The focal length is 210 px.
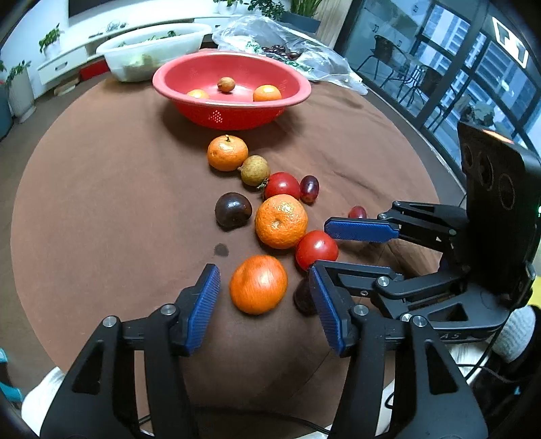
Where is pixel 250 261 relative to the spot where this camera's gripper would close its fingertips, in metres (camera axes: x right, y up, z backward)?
(-0.009, 0.005, -0.008)

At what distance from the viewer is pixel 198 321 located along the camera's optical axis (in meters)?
0.079

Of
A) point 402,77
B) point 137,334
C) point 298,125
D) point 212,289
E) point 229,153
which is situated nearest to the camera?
point 137,334

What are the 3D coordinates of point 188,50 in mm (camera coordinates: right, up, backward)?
(-135, 300, -271)

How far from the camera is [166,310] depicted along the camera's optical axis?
75 millimetres

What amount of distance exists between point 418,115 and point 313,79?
2177 mm

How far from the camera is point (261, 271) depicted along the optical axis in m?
0.132

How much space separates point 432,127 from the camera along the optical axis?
156.2 cm

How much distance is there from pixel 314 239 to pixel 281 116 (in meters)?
0.206

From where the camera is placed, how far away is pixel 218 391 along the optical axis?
0.105 metres

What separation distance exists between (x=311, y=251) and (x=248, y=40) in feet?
1.289

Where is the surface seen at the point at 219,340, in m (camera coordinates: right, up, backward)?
(-0.031, -0.086, -0.126)

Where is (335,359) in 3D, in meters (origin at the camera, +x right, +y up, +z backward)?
(0.057, -0.112, -0.130)

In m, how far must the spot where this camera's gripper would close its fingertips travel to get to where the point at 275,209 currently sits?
0.045

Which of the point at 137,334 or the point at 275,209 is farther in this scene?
the point at 275,209

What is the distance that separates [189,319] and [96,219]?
0.150 m

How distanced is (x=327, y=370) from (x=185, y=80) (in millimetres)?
379

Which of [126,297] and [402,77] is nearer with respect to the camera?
[126,297]

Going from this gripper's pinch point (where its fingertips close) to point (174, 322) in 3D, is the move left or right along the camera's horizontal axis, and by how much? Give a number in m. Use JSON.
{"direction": "left", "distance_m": 0.035}

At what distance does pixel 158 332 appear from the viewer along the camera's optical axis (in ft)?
0.202

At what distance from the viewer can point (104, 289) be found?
0.400 feet

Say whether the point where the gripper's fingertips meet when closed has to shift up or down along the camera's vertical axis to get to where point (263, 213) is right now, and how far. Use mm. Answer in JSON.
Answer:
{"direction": "up", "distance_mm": 37}

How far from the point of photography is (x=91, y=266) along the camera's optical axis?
0.127 m

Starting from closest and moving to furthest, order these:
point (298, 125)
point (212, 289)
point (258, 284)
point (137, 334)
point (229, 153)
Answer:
point (137, 334) → point (212, 289) → point (258, 284) → point (229, 153) → point (298, 125)

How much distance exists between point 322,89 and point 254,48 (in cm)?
16.8

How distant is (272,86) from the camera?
9.85 inches

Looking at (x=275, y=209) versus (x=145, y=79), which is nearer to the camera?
(x=275, y=209)
